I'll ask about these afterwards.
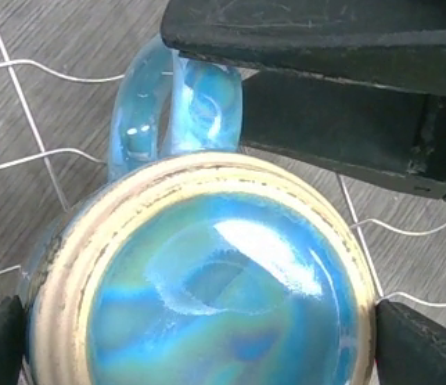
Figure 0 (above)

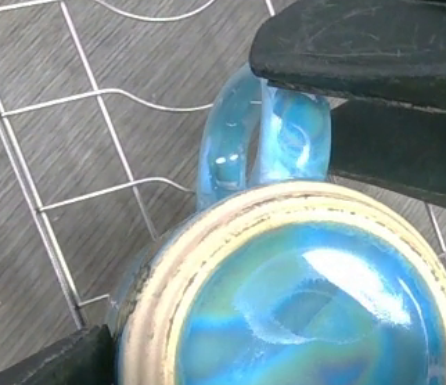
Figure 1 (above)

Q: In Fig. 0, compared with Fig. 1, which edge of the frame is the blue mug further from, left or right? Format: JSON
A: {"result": "right"}
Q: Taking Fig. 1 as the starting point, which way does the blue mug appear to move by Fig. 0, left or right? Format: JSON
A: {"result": "left"}
